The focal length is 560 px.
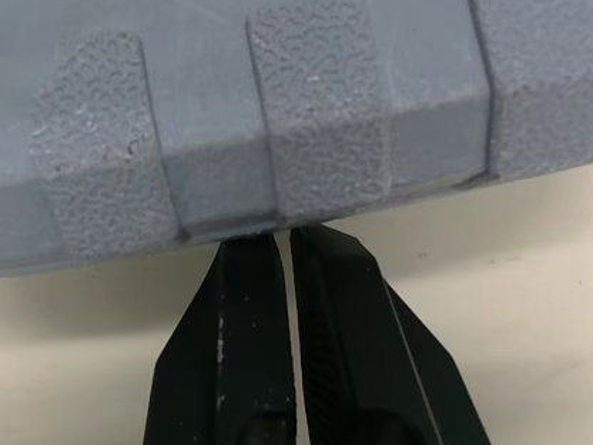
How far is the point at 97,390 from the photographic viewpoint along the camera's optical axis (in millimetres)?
99

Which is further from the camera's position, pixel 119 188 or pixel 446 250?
pixel 446 250

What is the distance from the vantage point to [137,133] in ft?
0.20

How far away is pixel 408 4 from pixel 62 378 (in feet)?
0.28

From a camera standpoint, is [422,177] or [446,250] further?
[446,250]

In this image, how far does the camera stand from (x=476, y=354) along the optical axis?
0.11m

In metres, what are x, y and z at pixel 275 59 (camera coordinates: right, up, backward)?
(-0.002, 0.018, -0.061)

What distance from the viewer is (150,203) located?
0.208 ft

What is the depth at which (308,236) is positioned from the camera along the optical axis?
0.08 m

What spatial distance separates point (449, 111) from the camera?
64 mm

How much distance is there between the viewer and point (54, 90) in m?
0.06

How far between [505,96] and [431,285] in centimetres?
4.8

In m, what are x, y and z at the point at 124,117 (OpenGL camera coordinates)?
(-0.019, 0.012, -0.060)

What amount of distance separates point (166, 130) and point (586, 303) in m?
0.09

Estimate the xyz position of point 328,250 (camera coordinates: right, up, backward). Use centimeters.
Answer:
(0.4, -0.4, -7.8)

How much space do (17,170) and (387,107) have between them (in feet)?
0.13

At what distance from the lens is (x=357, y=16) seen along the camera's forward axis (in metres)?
0.06

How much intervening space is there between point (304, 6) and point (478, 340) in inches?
2.83

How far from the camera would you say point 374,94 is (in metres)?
0.06

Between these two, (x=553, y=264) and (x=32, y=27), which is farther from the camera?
(x=553, y=264)

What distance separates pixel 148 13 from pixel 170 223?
24 millimetres
